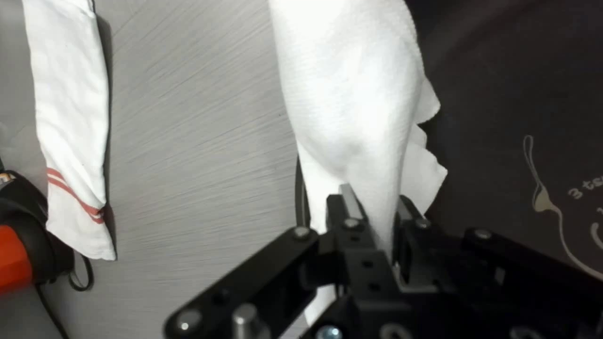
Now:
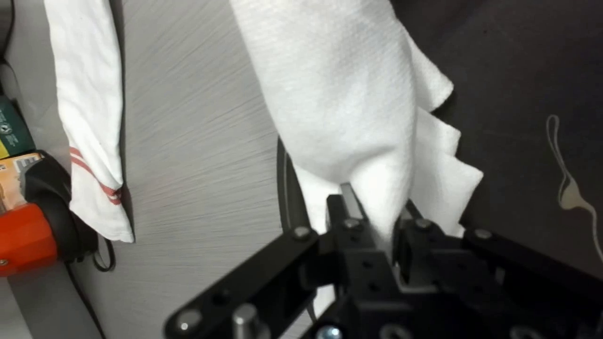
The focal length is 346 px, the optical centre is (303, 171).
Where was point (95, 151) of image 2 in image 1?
[77, 172]
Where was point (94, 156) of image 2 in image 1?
[76, 176]
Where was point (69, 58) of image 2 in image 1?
[51, 82]
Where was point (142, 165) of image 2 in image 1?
[127, 185]
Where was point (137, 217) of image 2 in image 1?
[120, 235]
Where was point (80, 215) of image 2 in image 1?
[59, 235]
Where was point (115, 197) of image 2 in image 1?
[98, 217]
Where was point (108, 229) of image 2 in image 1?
[89, 248]
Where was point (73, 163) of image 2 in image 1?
[51, 183]
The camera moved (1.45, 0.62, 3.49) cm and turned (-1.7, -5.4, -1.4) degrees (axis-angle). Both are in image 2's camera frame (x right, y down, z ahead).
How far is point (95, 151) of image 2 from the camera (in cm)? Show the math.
In image 1: (77, 172)
Lens distortion: small
With the camera's turn undone = (77, 172) rotated by (1.7, 5.4, 1.4) degrees = (121, 157)
Disparity in x = 121 − 95 = 26 px
Pixels from centre = 121 − 303 = -182 px
Depth = (focal length × move right − pixels from centre × move ahead) ÷ disparity = (346 × 1.45 − (-182) × 3.49) ÷ 26 = (501.7 − (-635.18)) ÷ 26 = 1136.88 ÷ 26 = 43.7 cm
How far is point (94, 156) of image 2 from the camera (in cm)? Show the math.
In image 1: (76, 176)
Lens distortion: small
With the camera's turn undone = (76, 176) rotated by (1.7, 5.4, 1.4) degrees = (120, 161)
Disparity in x = 120 − 94 = 26 px
Pixels from centre = 120 − 303 = -183 px
Depth = (focal length × move right − pixels from centre × move ahead) ÷ disparity = (346 × 1.45 − (-183) × 3.49) ÷ 26 = (501.7 − (-638.67)) ÷ 26 = 1140.37 ÷ 26 = 43.9 cm
